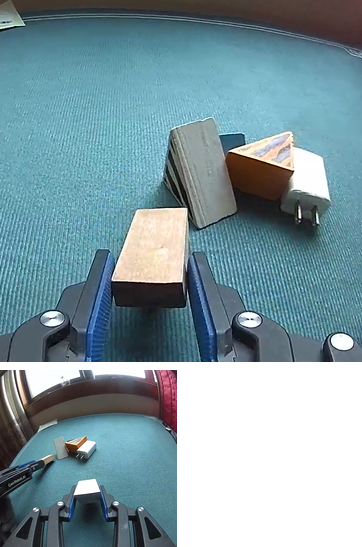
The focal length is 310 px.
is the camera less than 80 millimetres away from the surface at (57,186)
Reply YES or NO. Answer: NO
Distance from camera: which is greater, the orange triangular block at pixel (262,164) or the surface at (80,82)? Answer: The surface at (80,82)
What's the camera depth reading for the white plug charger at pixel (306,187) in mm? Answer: ~182 millimetres
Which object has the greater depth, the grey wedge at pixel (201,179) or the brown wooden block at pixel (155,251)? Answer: The grey wedge
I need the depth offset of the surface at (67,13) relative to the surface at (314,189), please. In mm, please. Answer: ~198 millimetres
